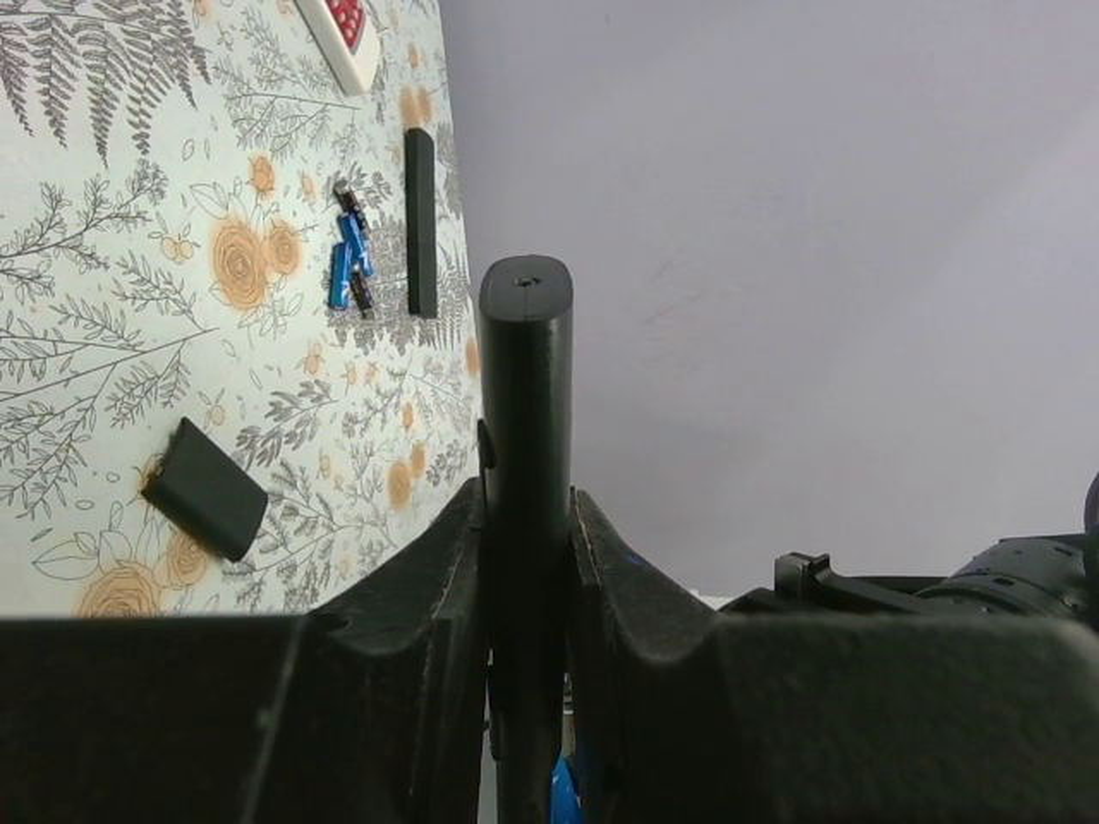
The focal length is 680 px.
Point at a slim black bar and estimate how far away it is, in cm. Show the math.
Position in the image: (419, 224)
Edges: (418, 127), (423, 316)
Size in pixels = √((423 - 418)² + (316 - 127)²) = 189 px
Real size ≈ 15.1 cm
Distance from the camera = focal length × real size / size in pixels = 680 × 15.1 / 189 = 54.3 cm
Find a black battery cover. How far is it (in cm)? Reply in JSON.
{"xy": [203, 490], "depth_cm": 29.4}
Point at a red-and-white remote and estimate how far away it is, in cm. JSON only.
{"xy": [340, 35], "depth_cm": 40.7}
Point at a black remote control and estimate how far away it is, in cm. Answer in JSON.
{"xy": [526, 361], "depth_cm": 8.9}
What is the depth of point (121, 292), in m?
0.262
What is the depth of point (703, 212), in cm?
67.5
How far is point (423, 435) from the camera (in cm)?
55.8
